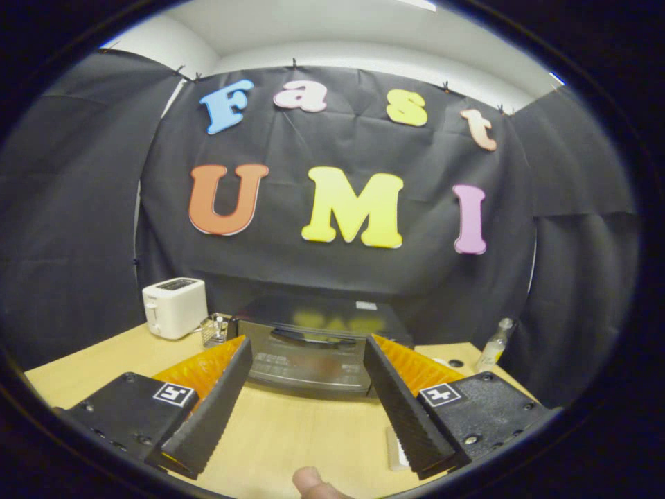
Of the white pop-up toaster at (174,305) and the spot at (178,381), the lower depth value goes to the spot at (178,381).
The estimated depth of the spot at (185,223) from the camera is 75.4 cm.
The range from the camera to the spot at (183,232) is 75.3 cm.
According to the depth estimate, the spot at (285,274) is 77.6 cm from the camera.
